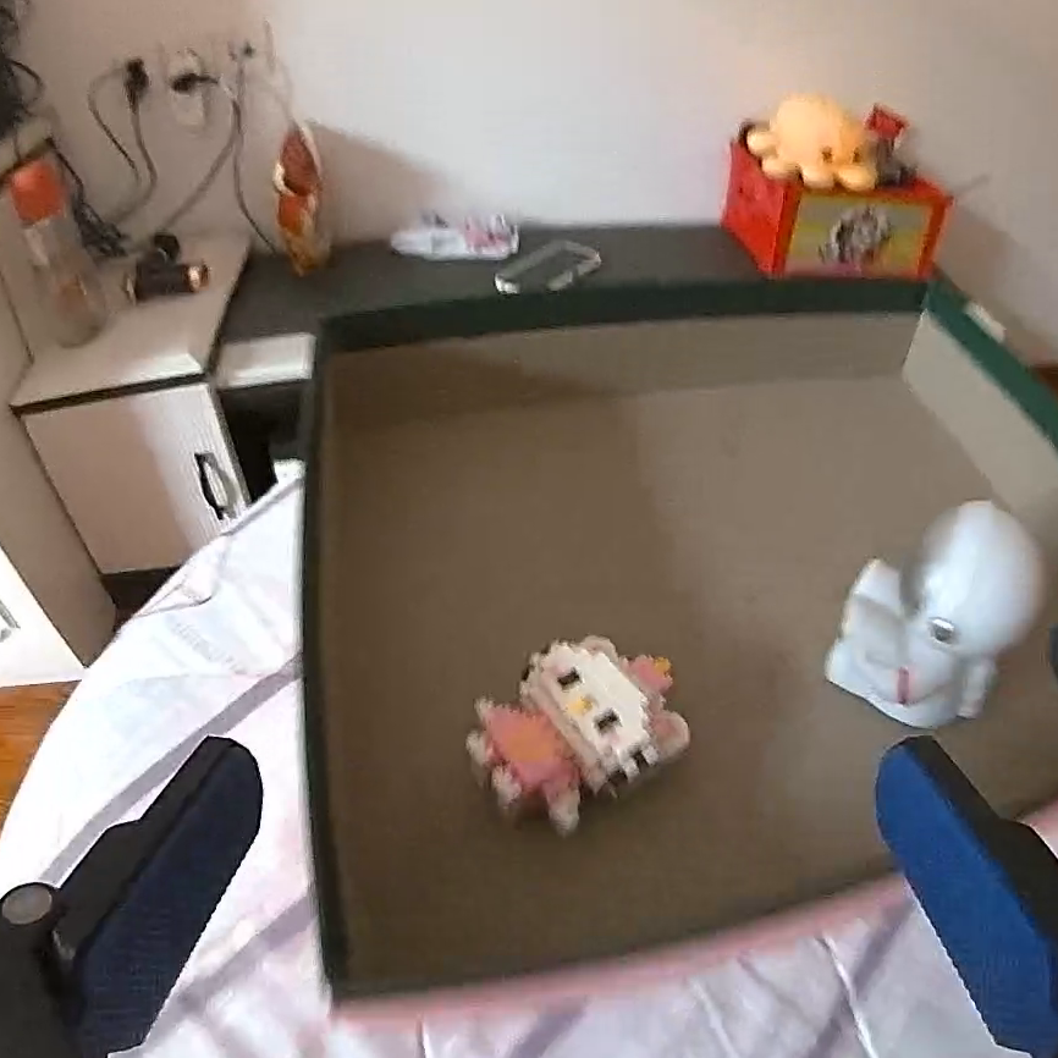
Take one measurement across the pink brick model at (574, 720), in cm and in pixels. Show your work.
True size ≈ 4.1 cm
Edge pixels: (530, 659), (622, 787)
Size in pixels = sqrt((622 - 530)^2 + (787 - 659)^2) = 158 px
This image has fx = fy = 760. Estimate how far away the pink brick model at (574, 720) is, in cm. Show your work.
Depth = focal length * true size / size in pixels = 760 * 4.1 / 158 = 19.7 cm
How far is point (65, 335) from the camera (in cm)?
84.6
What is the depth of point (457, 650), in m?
0.226
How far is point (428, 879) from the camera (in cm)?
17.5
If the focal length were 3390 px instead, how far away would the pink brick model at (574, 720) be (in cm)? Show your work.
Depth = focal length * true size / size in pixels = 3390 * 4.1 / 158 = 88.0 cm
